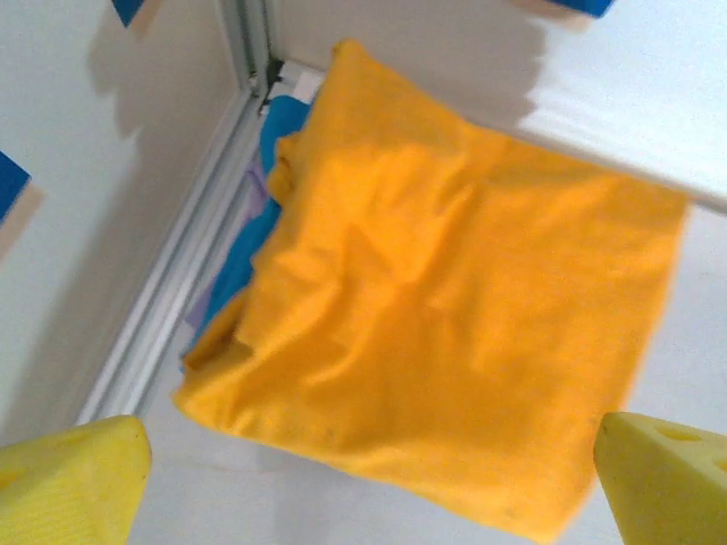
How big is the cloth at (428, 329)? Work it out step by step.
True size ≈ 20.4 cm
Edge pixels: (365, 475), (511, 138)
Size in pixels = √((511 − 365)² + (475 − 138)²) = 367 px
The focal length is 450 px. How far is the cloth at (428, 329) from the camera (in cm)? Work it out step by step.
Distance = focal length × true size / size in pixels = 450 × 20.4 / 367 = 25.0 cm
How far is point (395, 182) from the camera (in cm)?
21.4
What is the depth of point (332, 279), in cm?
20.8
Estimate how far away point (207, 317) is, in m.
0.23
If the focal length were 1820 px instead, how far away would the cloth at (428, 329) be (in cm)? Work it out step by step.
Distance = focal length × true size / size in pixels = 1820 × 20.4 / 367 = 101.2 cm
